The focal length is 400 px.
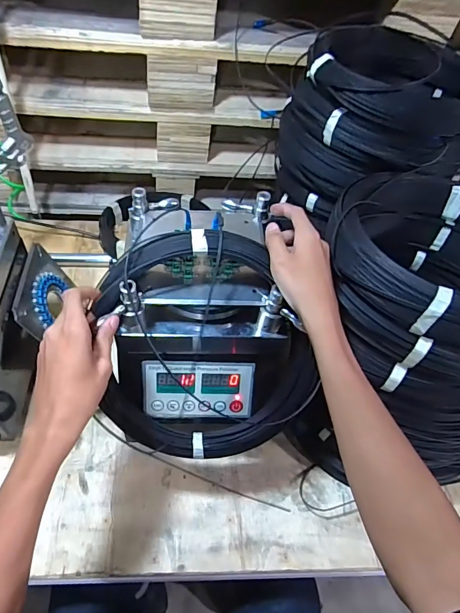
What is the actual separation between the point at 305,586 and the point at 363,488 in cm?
38.1

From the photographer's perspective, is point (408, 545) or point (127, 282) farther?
point (127, 282)

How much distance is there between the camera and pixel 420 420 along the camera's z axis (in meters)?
0.53

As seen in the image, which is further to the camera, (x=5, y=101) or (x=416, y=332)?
(x=5, y=101)

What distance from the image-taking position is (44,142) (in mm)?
970

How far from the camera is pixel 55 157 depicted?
37.63 inches

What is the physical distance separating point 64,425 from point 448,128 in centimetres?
61.0

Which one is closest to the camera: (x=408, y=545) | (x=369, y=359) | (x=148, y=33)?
(x=408, y=545)

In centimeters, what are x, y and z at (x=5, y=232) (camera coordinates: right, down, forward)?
(-34.2, -10.7, 58.8)

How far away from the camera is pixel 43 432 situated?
1.143 ft

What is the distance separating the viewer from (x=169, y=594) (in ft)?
3.71

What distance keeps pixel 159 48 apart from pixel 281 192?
0.36 metres

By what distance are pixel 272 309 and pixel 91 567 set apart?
0.44 meters

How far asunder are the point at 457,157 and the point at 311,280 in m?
0.36

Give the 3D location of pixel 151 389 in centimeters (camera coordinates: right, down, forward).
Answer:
(-11.2, 11.9, 53.8)

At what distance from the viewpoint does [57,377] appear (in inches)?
14.49

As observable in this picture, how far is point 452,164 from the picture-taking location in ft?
2.13

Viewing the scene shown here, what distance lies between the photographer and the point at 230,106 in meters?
0.93

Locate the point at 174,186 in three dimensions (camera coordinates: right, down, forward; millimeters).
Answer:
(-146, -287, 1017)

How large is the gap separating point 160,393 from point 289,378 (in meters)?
0.18

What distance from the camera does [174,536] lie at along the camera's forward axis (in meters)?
0.55

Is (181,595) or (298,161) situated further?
(181,595)

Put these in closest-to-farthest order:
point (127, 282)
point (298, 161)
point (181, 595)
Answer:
1. point (127, 282)
2. point (298, 161)
3. point (181, 595)
